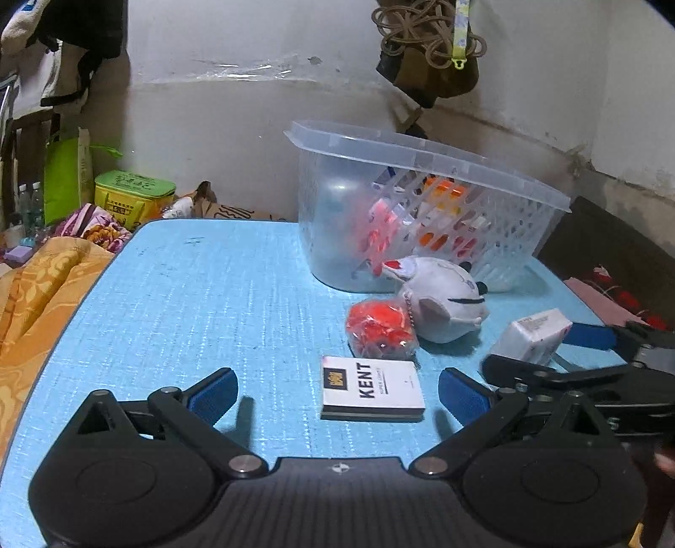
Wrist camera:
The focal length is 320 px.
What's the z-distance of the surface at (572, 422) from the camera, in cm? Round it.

7cm

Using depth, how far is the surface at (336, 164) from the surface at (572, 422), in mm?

194mm

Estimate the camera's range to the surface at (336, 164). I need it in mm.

198mm

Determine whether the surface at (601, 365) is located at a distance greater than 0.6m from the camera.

no

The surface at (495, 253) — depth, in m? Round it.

0.28m

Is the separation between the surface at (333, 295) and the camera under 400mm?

yes

